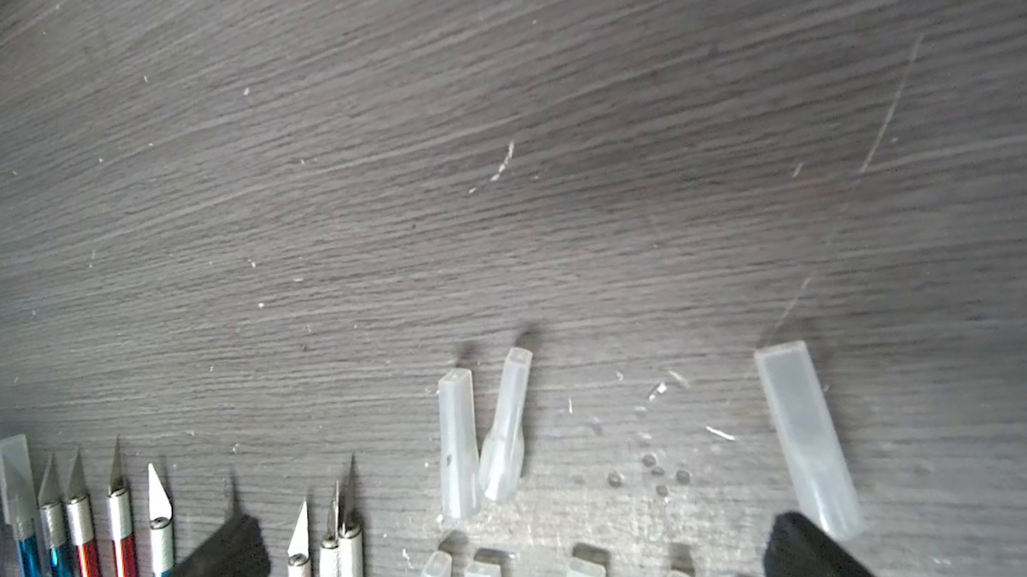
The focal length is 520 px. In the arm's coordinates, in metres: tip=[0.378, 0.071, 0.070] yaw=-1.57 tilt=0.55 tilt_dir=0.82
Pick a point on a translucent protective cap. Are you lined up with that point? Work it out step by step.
Translucent protective cap: pixel (788, 375)
Going straight down, the gripper lands at: (614, 415)
Error right in the image ≈ 0.043 m
Error up in the image ≈ 0.019 m
Image right, in the arm's axes = (cos(yaw), sin(yaw)) = (cos(-1.57), sin(-1.57)) = (0.001, -1.000)
Image up, in the arm's axes = (-sin(yaw), cos(yaw)) = (1.000, 0.001)
Move = error right × image right + error up × image up = 0.043 × (0.001, -1.000) + 0.019 × (1.000, 0.001) = (0.019, -0.043) m
New position = tip + move = (0.378, 0.071) + (0.019, -0.043) = (0.397, 0.028) m
Length of the move = √(0.019² + (-0.043)²) = 0.047 m
Lined up (within 0.02 m)? 0.047 ≥ 0.02, so no
